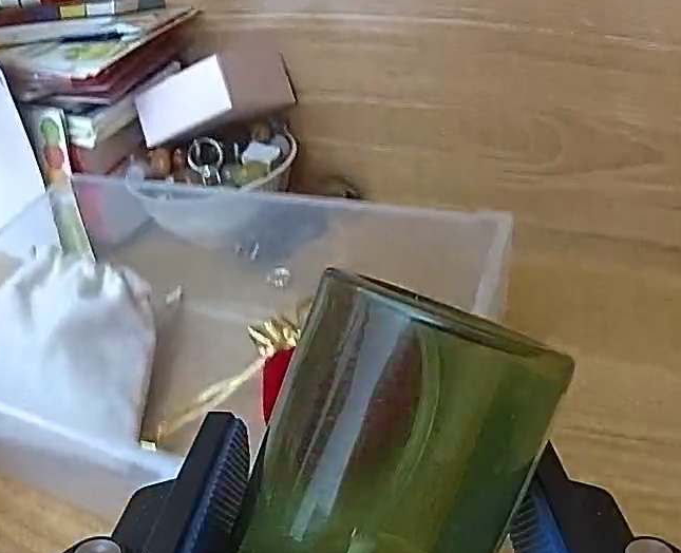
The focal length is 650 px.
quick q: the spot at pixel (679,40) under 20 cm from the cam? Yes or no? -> No.
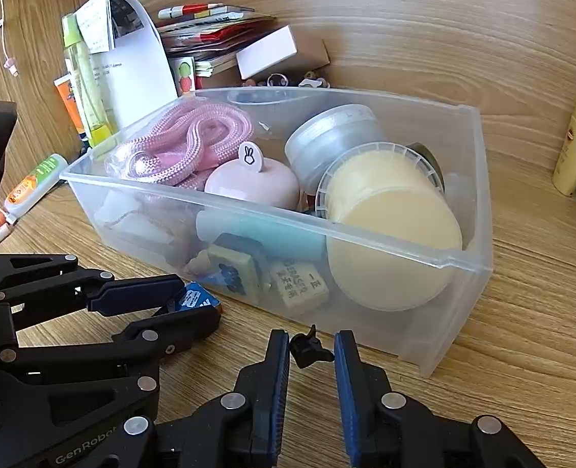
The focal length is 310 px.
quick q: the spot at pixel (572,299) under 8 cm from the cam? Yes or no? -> No.
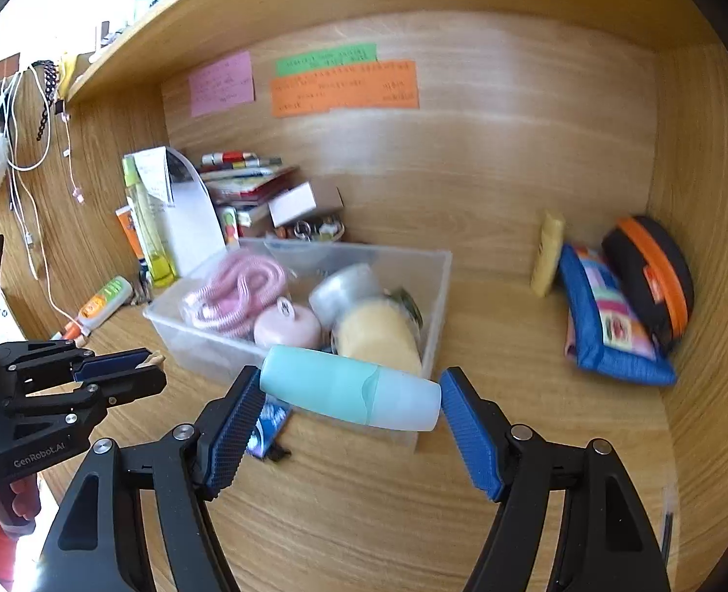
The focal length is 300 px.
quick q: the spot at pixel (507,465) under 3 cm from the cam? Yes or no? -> No.
